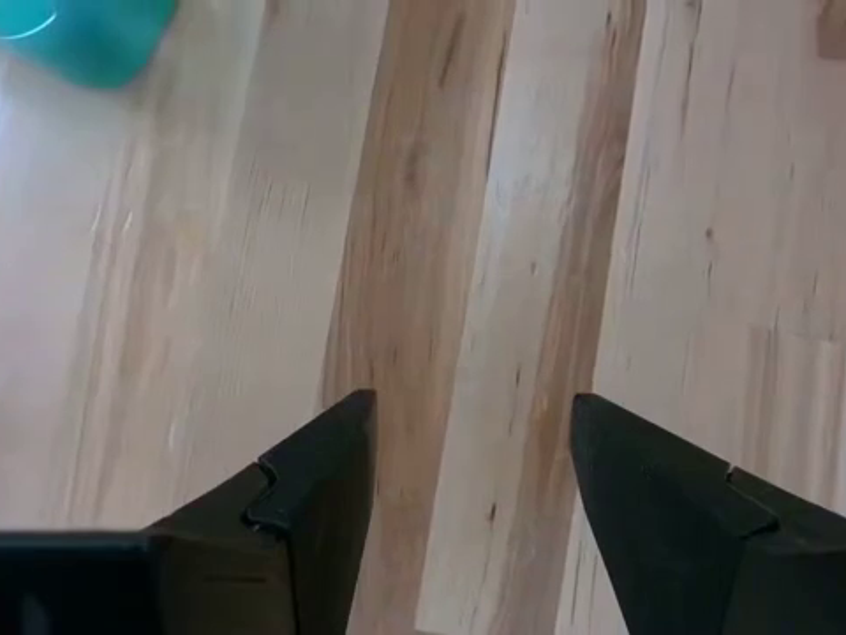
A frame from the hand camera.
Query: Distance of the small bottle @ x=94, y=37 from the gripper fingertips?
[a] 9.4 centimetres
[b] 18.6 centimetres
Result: b
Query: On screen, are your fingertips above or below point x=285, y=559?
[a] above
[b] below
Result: a
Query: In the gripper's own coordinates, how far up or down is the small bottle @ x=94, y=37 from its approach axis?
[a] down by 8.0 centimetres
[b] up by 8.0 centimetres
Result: b
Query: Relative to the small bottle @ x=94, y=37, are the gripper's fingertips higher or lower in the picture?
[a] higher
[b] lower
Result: b
